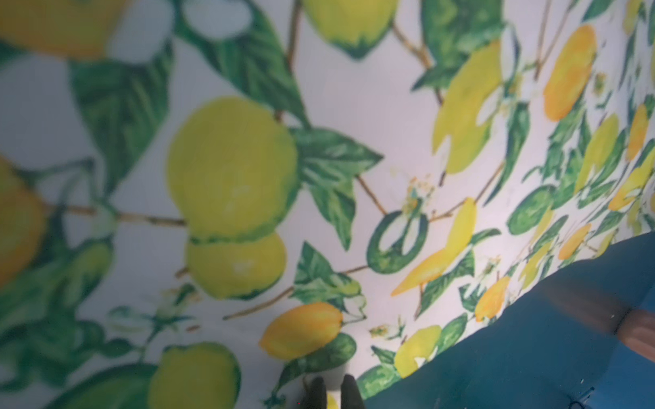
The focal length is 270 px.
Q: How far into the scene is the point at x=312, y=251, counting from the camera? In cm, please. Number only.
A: 7.7
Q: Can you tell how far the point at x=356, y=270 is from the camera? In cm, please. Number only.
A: 8.8
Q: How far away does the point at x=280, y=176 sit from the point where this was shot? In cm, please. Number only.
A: 6.1
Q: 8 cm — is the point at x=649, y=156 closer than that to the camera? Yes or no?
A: no
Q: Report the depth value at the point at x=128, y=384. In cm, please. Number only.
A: 6.6
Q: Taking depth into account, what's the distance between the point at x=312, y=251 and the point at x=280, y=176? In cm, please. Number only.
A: 2.5
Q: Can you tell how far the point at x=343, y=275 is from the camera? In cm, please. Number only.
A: 8.7
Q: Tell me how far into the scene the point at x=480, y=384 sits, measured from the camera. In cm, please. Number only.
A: 17.8
